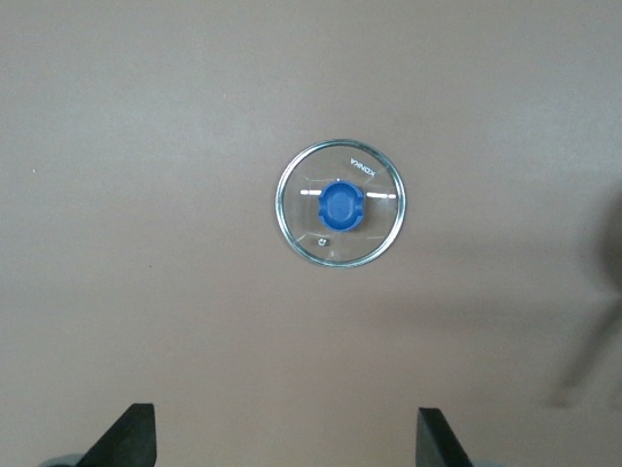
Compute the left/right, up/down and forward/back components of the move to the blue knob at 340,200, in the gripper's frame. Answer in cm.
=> 4.1cm to the right, 10.8cm up, 39.1cm forward.
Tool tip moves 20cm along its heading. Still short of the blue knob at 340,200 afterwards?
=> Yep.
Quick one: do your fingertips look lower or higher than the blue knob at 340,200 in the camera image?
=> Lower.
